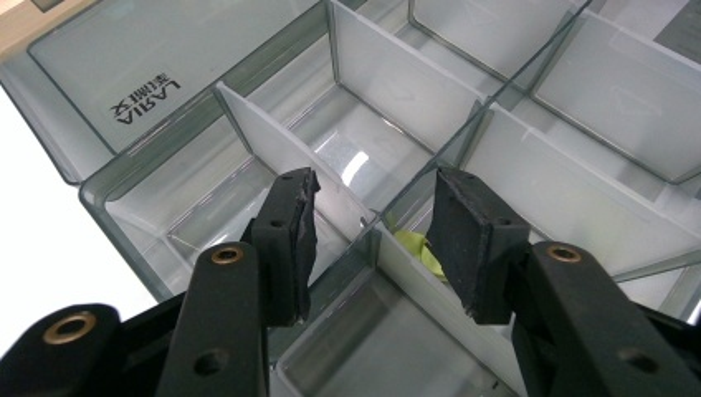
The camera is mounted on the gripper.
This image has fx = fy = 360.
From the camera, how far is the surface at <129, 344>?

2.2 in

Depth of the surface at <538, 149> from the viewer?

4.0 in

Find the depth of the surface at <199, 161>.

5.7 in

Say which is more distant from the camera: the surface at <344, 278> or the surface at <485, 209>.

The surface at <344, 278>

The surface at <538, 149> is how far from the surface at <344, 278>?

2.6 in

